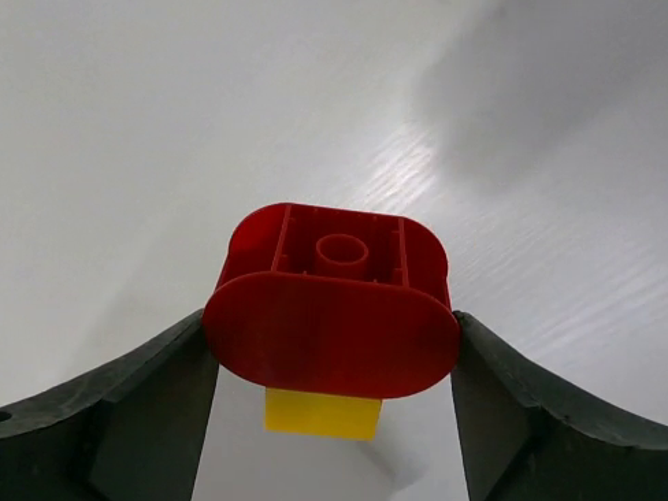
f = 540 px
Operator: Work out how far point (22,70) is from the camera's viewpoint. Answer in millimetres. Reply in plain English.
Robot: Close to 320 mm.
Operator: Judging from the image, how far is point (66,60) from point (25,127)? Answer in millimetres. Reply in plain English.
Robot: I'd say 59 mm.
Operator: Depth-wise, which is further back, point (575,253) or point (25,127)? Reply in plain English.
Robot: Point (25,127) is further.
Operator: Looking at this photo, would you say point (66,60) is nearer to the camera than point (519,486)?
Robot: No.
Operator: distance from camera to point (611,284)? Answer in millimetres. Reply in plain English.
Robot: About 250 mm.
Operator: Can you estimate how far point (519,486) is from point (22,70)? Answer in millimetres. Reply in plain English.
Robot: Looks like 348 mm.
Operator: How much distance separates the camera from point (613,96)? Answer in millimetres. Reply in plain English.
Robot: Point (613,96) sits about 220 mm away.
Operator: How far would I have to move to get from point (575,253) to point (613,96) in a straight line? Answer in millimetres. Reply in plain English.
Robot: 73 mm
